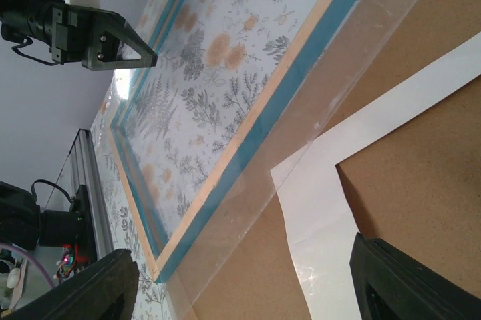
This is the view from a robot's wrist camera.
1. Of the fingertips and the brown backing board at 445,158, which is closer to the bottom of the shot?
The fingertips
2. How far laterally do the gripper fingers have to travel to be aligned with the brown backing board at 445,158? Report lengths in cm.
Right: 10.2 cm
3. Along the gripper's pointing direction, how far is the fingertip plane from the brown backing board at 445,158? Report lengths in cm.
6.3 cm
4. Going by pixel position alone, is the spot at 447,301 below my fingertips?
Yes
